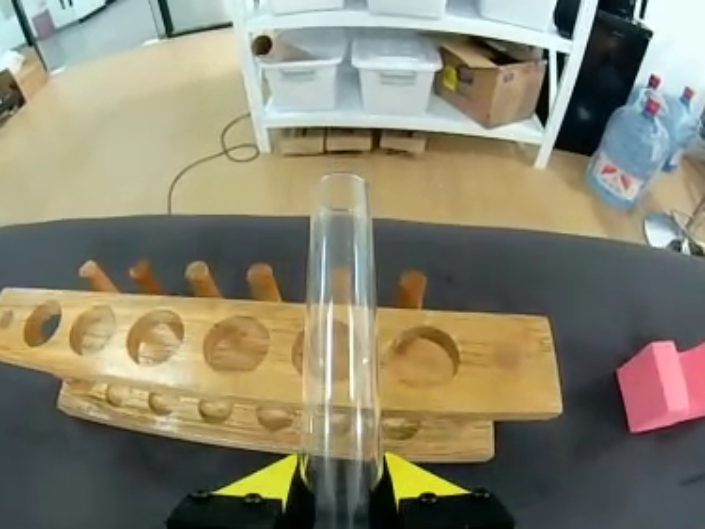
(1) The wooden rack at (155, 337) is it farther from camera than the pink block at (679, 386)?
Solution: Nope.
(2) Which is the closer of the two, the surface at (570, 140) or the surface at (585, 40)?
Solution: The surface at (585, 40).
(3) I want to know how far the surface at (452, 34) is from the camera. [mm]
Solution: 1326 millimeters.
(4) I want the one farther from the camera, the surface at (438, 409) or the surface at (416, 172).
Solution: The surface at (416, 172).
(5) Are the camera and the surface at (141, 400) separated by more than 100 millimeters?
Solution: Yep.
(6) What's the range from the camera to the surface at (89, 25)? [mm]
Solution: 2738 millimeters.
